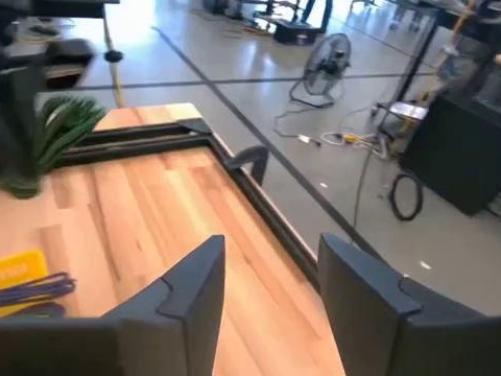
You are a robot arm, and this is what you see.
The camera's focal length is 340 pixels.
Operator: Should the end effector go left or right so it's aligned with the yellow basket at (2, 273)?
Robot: Left.
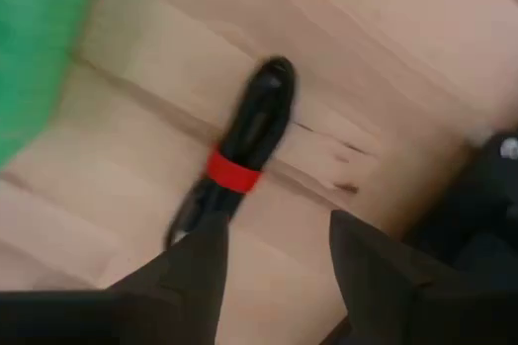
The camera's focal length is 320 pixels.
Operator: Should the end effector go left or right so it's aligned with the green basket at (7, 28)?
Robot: Left.
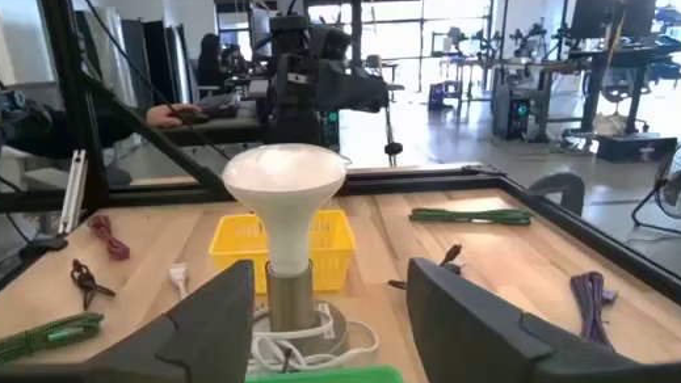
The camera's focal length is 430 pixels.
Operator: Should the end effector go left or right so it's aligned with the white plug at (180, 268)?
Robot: Left.
